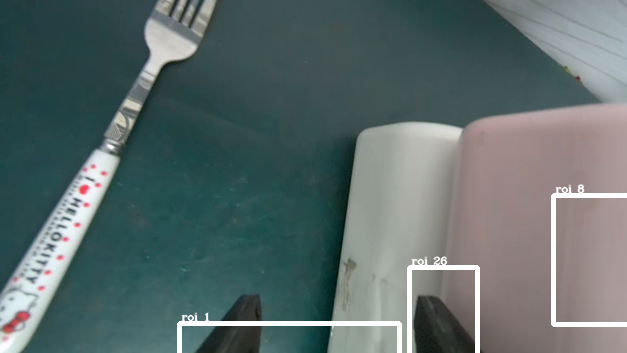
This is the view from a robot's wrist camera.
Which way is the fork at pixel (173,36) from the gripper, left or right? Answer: Left.
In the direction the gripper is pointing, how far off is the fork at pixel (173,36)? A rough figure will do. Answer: 4 inches.
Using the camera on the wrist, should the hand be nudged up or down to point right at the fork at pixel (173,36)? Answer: Up.
